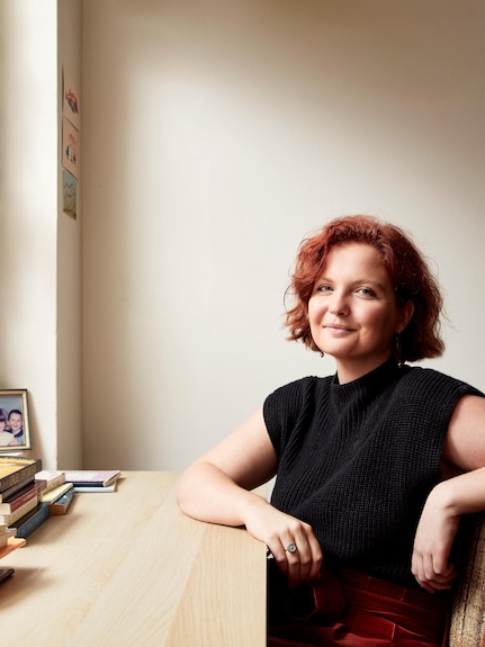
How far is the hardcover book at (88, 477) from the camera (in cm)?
157.2
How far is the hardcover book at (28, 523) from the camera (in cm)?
120.1
